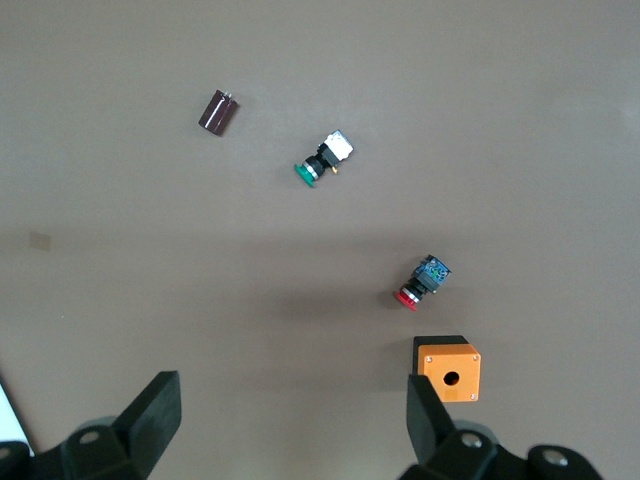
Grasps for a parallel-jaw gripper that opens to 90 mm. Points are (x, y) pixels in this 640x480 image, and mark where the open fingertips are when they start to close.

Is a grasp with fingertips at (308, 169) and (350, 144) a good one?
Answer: No

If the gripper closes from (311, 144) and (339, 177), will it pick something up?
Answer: Yes

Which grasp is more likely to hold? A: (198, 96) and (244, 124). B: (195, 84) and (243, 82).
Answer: A

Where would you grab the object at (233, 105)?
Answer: [[203, 104], [236, 124]]

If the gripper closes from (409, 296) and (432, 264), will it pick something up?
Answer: No

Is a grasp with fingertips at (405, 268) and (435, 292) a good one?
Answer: Yes

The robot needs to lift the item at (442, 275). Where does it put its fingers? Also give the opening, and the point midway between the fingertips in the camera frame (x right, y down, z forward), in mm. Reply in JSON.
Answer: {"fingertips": [[392, 295], [448, 265]], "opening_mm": 90, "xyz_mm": [141, 57, 558]}

